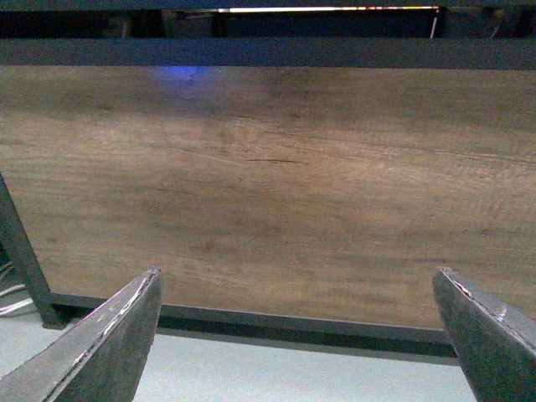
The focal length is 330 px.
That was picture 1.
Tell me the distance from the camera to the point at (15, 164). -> 50.7 cm.
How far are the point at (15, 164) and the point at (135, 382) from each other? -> 56.1 cm.
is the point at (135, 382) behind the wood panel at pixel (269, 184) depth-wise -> No.
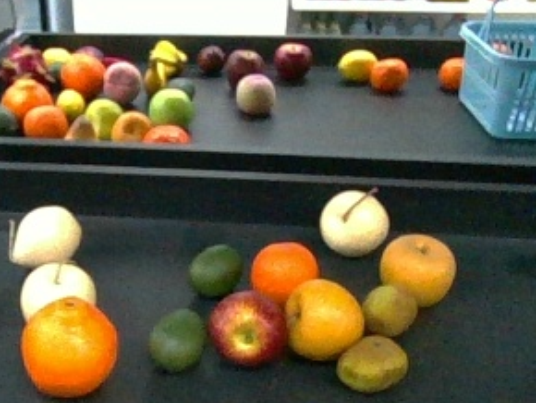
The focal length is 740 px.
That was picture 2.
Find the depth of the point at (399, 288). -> 84.7 cm.
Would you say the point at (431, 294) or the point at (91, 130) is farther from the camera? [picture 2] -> The point at (91, 130).
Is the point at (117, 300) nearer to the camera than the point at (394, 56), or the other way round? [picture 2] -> The point at (117, 300).
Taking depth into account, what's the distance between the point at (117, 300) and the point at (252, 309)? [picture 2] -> 19.2 cm.
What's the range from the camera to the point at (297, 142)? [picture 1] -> 43.8 cm.
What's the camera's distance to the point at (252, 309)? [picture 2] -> 75.4 cm.
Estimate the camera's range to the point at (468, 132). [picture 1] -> 40.3 cm.
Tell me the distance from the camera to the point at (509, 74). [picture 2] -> 141.9 cm.
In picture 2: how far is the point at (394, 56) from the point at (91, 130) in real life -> 92.8 cm.
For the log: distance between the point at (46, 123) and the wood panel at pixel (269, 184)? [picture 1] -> 32.7 cm.
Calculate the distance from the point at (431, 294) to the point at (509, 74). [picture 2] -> 67.5 cm.
